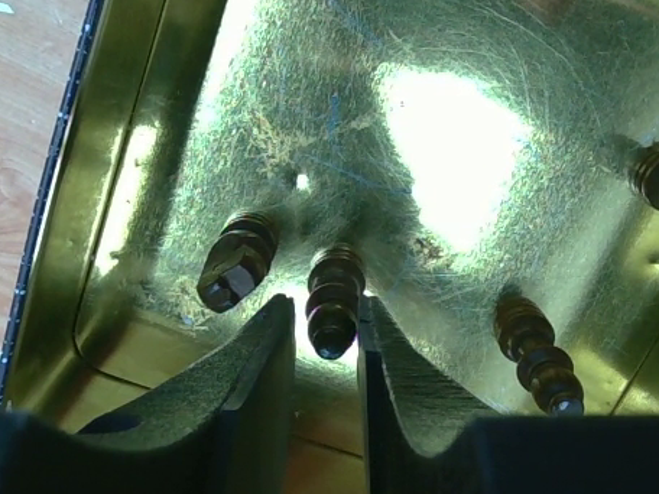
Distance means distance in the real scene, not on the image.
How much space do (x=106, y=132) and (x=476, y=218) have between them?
104mm

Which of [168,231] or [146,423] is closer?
[146,423]

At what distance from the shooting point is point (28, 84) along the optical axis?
0.17 m

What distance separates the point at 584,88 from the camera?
0.17 meters

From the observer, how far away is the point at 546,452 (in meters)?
0.03

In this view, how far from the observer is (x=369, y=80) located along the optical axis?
16.6 cm

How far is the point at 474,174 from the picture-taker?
0.573 ft

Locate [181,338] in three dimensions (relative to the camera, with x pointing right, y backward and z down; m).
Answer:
(-0.045, -0.193, 0.028)

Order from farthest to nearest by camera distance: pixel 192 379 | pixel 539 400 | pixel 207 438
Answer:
pixel 539 400
pixel 192 379
pixel 207 438

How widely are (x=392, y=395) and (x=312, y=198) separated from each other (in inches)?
3.88

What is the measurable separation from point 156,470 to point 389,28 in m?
0.14

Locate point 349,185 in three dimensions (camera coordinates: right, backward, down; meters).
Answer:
(0.006, -0.176, -0.017)

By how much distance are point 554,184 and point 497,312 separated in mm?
42

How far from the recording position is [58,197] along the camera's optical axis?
159 millimetres

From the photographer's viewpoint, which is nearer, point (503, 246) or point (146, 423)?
point (146, 423)

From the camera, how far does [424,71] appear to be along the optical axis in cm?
16.5

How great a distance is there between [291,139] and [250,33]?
0.097 feet

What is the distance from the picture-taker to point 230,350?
4.22 inches

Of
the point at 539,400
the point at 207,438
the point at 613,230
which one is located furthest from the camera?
the point at 613,230

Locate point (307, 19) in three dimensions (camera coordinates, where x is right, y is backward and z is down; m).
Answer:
(-0.006, -0.160, -0.059)

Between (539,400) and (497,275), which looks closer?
(539,400)

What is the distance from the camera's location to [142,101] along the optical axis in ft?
0.55

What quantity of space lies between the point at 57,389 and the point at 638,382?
0.582ft
